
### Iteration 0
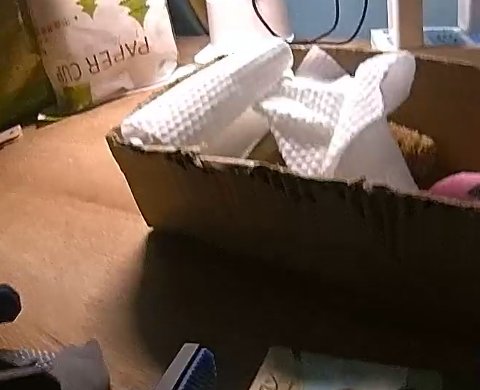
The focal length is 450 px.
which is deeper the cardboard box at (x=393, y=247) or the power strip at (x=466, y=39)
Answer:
power strip
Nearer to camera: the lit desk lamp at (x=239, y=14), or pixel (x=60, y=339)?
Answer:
pixel (x=60, y=339)
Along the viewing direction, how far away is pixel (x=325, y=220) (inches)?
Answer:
6.5

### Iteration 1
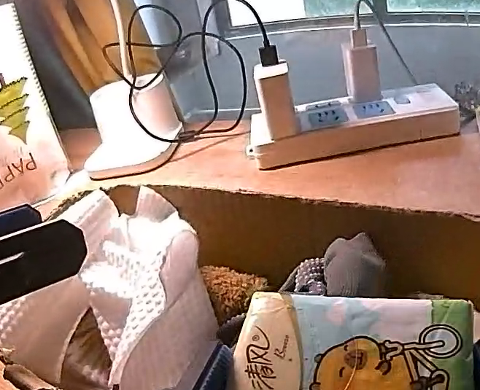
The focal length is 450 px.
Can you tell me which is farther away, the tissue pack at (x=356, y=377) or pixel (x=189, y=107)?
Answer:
pixel (x=189, y=107)
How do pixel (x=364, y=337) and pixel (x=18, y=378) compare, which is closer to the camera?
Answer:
pixel (x=364, y=337)
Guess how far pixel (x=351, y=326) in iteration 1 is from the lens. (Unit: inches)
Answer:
4.3
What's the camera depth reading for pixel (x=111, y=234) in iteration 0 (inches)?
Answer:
10.8
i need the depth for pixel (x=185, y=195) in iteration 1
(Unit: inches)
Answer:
9.9
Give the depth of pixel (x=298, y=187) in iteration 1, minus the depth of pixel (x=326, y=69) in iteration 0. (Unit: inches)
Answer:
3.5
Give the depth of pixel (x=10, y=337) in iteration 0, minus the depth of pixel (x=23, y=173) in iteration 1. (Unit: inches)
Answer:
-8.3
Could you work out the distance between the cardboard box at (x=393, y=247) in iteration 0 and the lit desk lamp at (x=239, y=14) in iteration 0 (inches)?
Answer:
15.1
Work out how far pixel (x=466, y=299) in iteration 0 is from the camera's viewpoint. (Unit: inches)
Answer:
5.9
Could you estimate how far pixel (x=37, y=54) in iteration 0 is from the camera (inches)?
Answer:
17.8
